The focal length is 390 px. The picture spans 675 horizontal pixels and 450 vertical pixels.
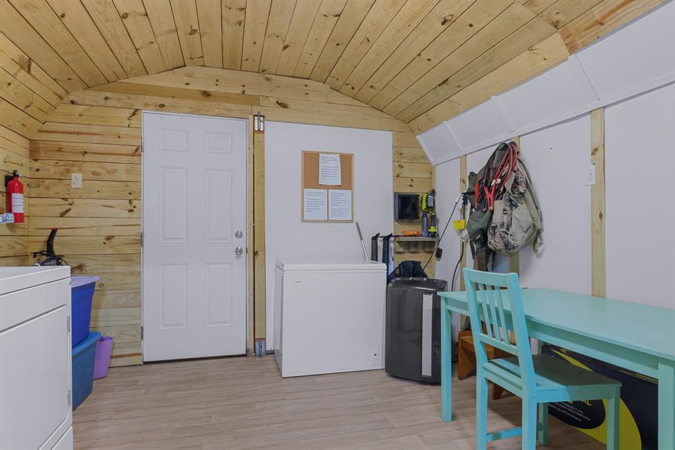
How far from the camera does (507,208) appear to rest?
8.27ft

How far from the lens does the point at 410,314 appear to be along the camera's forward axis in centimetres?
282

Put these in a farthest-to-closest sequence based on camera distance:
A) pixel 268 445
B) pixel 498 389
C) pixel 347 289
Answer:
pixel 347 289
pixel 498 389
pixel 268 445

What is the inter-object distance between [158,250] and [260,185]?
979mm

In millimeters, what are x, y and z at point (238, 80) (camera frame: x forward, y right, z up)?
(3377, -848, 1237)

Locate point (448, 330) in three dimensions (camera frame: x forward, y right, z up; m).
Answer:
(2.23, 0.63, -0.60)

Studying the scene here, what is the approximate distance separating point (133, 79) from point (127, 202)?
3.24 ft

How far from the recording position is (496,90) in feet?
8.68

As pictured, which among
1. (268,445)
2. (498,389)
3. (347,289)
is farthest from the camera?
(347,289)

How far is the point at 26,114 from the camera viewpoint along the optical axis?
2.70 m

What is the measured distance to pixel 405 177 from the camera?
3.78 m

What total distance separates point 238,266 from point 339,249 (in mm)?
905

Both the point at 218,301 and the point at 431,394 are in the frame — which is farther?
the point at 218,301

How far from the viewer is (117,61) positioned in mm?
2812

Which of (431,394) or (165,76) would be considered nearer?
(431,394)

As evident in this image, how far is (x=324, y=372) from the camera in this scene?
2.96 metres

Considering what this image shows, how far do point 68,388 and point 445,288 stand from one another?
2304mm

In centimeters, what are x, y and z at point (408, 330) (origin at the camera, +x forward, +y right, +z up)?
(283, 51, -76)

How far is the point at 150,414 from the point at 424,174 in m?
2.94

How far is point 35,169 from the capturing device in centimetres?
296

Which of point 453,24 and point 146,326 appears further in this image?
point 146,326

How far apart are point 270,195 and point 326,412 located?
5.94 feet

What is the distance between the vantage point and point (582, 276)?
225 centimetres
